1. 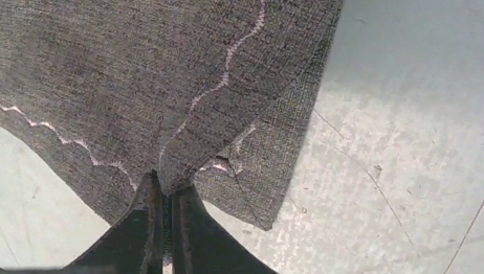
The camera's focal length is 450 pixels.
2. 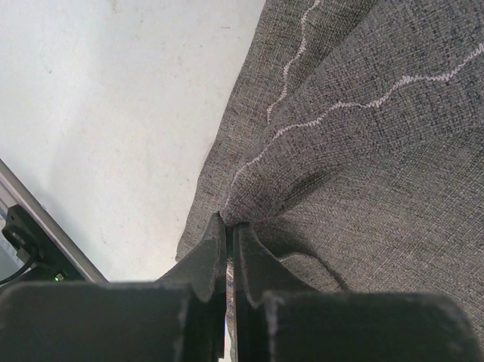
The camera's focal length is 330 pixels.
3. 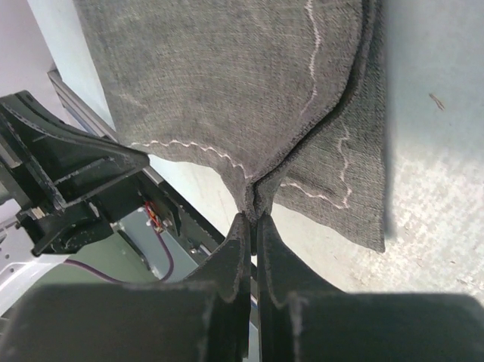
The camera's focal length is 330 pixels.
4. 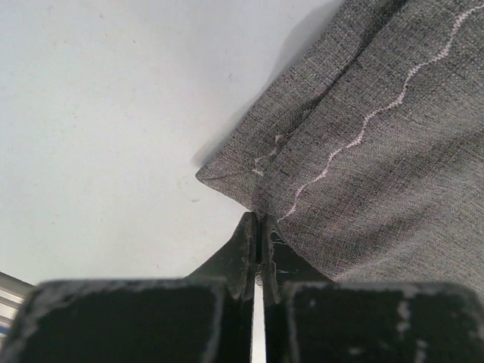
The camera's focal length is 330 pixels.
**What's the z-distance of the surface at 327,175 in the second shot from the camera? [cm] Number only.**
16.0

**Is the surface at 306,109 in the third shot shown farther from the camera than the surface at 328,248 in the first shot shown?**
no

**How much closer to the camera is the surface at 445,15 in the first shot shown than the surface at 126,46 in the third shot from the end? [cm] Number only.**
6.4

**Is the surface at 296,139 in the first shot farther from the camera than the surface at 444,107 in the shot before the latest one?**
yes

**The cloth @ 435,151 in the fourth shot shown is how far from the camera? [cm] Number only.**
14.2

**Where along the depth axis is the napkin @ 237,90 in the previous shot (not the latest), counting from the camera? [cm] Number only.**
19.6

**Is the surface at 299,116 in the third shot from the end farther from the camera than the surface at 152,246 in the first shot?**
yes

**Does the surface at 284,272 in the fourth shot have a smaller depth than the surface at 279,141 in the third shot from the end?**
yes

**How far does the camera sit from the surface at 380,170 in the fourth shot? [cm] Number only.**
15.0

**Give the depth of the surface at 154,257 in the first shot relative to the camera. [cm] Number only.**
8.1

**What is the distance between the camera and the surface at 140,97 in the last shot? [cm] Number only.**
15.1

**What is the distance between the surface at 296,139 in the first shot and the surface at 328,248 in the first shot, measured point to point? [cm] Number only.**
5.4

